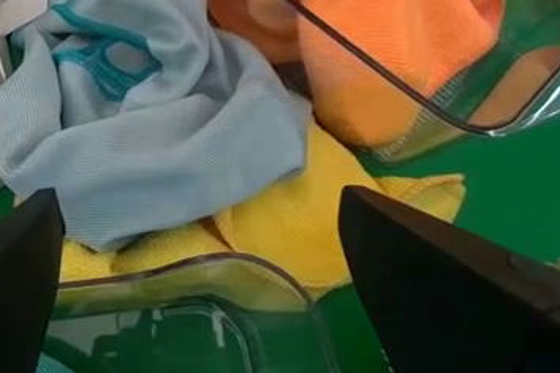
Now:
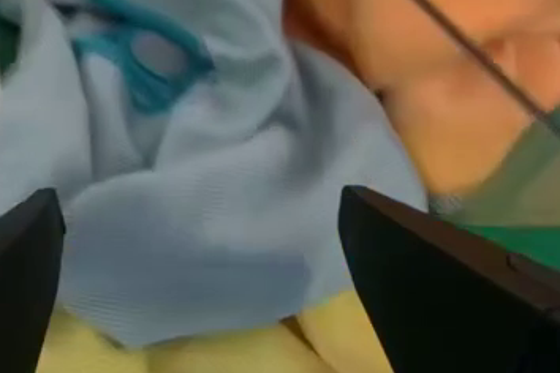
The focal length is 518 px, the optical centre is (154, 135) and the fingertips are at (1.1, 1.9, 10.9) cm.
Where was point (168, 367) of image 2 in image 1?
[122, 260]
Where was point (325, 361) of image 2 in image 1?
[229, 244]
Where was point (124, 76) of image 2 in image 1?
[91, 74]
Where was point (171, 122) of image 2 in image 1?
[124, 101]
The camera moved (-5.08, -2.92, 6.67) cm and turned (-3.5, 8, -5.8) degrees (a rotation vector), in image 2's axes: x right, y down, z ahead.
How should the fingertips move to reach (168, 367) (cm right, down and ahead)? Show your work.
In image 1: (122, 260)
Lens distortion: small
Without the rotation = (122, 260) rotated by (3.5, -8, 5.8) degrees = (38, 222)
Shift in y = 222 - 367 = -145 px
Pixels from centre = 222 - 135 = 87 px
Depth = (focal length * move down - pixels from centre * move ahead) / shift = (518 * (-2.92) - 87 * 6.67) / (-145) = (-1512.56 - 580.29) / (-145) = -2092.85 / (-145) = 14.4 cm
Right of the camera = (x - centre x) * depth / focal length = (168 - 154) * 14.4 / 518 = 0.4 cm
Down from the camera = (y - centre y) * depth / focal length = (367 - 135) * 14.4 / 518 = 6.4 cm
Offset = (right, down, depth) - fingertips = (0.4, 6.4, 14.4) - (1.1, 1.9, 10.9) = (-0.7, 4.5, 3.5) cm
If I closed now, would that point be between the fingertips? no
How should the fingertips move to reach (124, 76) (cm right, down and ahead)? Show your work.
In image 1: (91, 74)
Lens distortion: small
Without the rotation = (91, 74) rotated by (3.5, -8, 5.8) degrees = (23, 30)
Shift in x = 23 - 124 = -101 px
Pixels from centre = 23 - 154 = -131 px
Depth = (focal length * move right - pixels from centre * move ahead) / shift = (518 * (-5.08) - (-131) * 6.67) / (-101) = (-2631.44 - (-873.77)) / (-101) = -1757.67 / (-101) = 17.4 cm
Right of the camera = (x - centre x) * depth / focal length = (124 - 154) * 17.4 / 518 = -1.0 cm
Down from the camera = (y - centre y) * depth / focal length = (76 - 135) * 17.4 / 518 = -2.0 cm
Offset = (right, down, depth) - fingertips = (-1.0, -2.0, 17.4) - (1.1, 1.9, 10.9) = (-2.1, -3.9, 6.5) cm
If I closed now, would that point be between the fingertips? no
